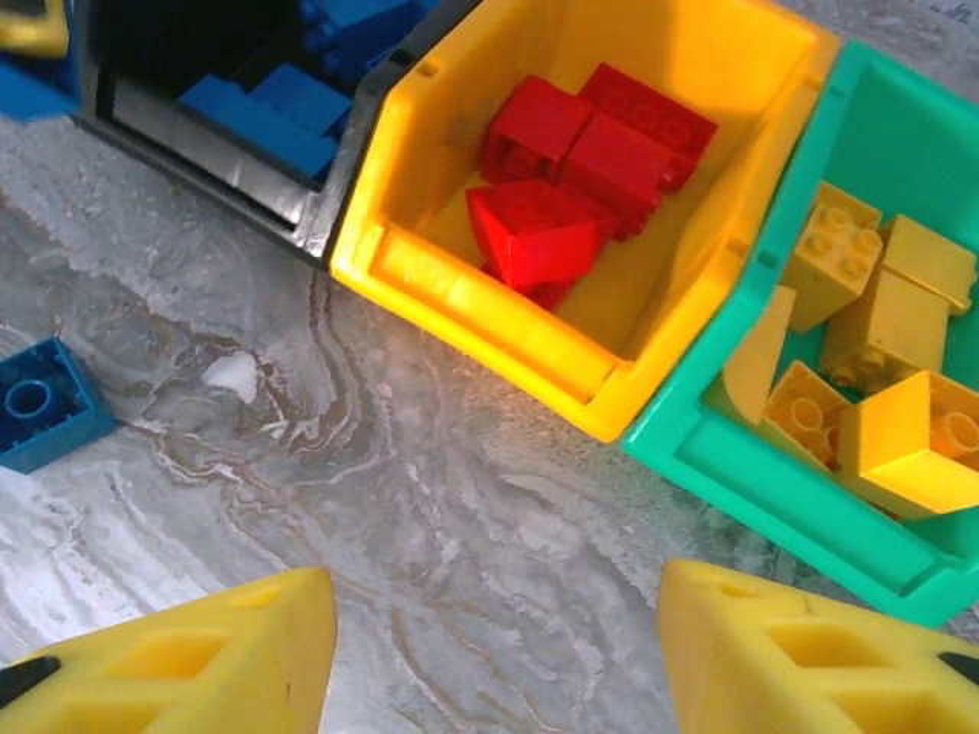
<question>Given the gripper's current pointing direction, how far ahead of the fingertips is the blue brick seen at 55,412?</question>
<answer>10.3 cm.</answer>
<question>Project the fingertip-to-yellow bin seen at 742,61 vector onto the approach axis: how long is it?</question>
<answer>21.2 cm.</answer>
<question>Estimate the gripper-frame move that brings the fingertips to the red lego seen at 623,98.</question>
<answer>6.2 cm to the right / 6.7 cm up / 23.6 cm forward.</answer>
<question>Which way, and how far, should the hand shift sideways to be centered on the blue brick seen at 55,412?</question>
<answer>14.6 cm to the left.</answer>
